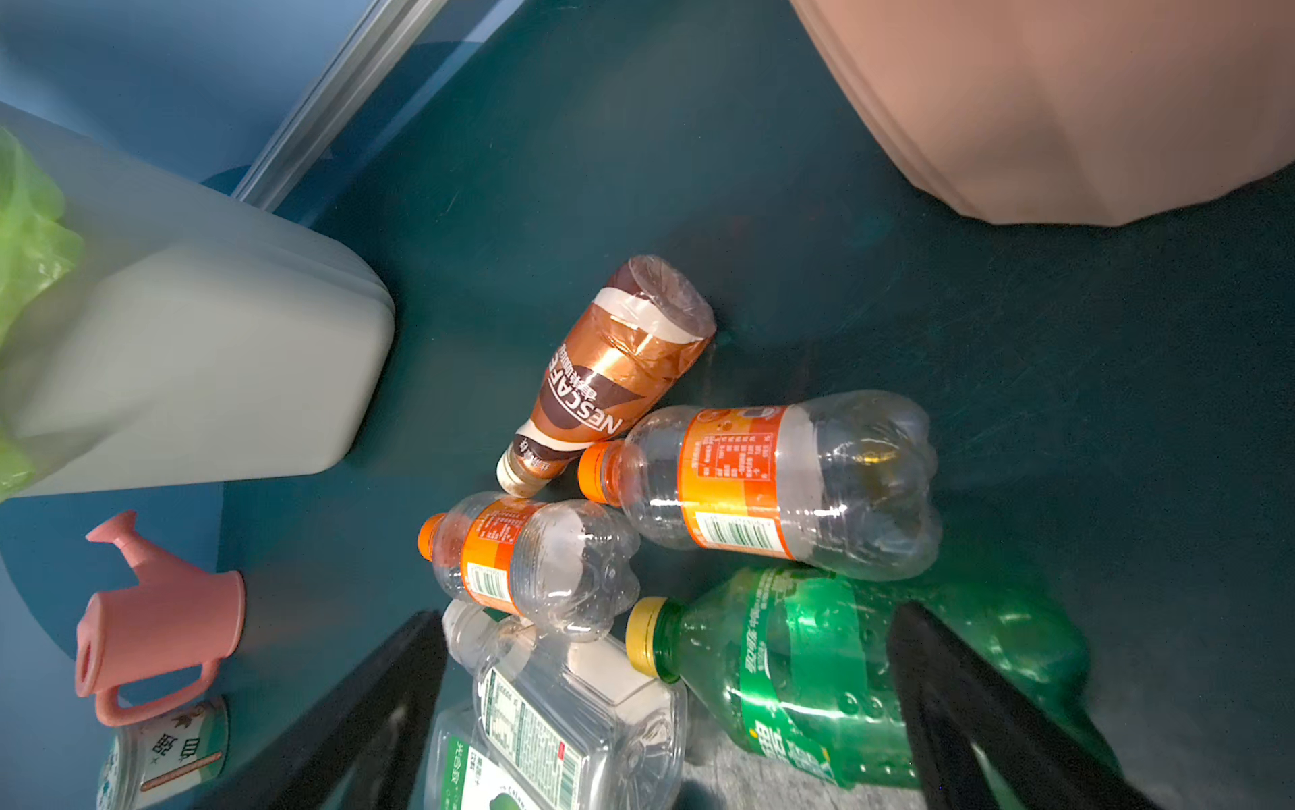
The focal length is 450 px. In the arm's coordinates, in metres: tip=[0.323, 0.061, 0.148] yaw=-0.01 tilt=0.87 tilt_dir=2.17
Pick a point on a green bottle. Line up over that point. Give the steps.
Green bottle: pixel (775, 648)
Spot straight below the gripper: (785, 567)
Gap right in the image ≈ 0.000 m
Gap up in the image ≈ -0.023 m
Image right, in the arm's axes = (cos(yaw), sin(yaw)) = (cos(-0.01), sin(-0.01)) = (1.000, -0.010)
Image up, in the arm's axes = (-sin(yaw), cos(yaw)) = (0.010, 1.000)
Move = gap right × image right + gap up × image up = 0.000 × (1.000, -0.010) + (-0.023) × (0.010, 1.000) = (0.000, -0.023) m
New position = tip + move = (0.323, 0.061) + (0.000, -0.023) = (0.323, 0.038) m
Length of the move = √(0.000² + (-0.023)²) = 0.023 m
Lined up already (within 0.02 m)? 0.023 ≥ 0.02, so no
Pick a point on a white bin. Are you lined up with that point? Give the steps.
White bin: pixel (191, 364)
Spot straight below the gripper: (785, 567)
Gap right in the image ≈ -0.374 m
Gap up in the image ≈ 0.104 m
Image right, in the arm's axes = (cos(yaw), sin(yaw)) = (cos(-0.01), sin(-0.01)) = (1.000, -0.010)
Image up, in the arm's axes = (-sin(yaw), cos(yaw)) = (0.010, 1.000)
Move = gap right × image right + gap up × image up = -0.374 × (1.000, -0.010) + 0.104 × (0.010, 1.000) = (-0.373, 0.108) m
New position = tip + move = (0.323, 0.061) + (-0.373, 0.108) = (-0.050, 0.169) m
Length of the move = √((-0.373)² + 0.108²) = 0.388 m
Lined up (within 0.02 m)? 0.388 ≥ 0.02, so no
